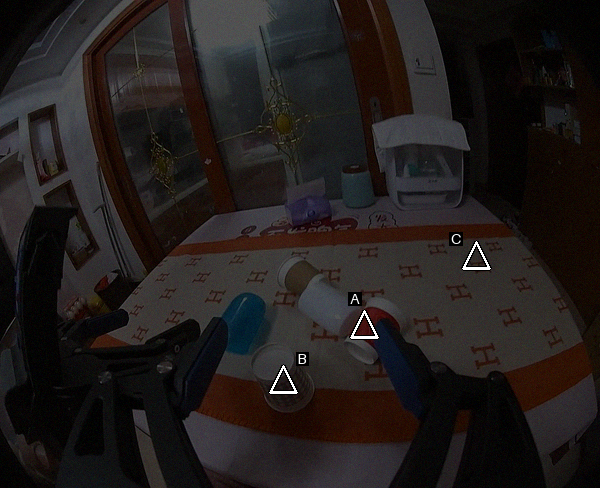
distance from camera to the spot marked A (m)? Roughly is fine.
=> About 0.29 meters
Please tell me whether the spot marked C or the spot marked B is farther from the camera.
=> The spot marked C
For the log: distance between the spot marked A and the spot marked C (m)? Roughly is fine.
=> About 0.36 meters
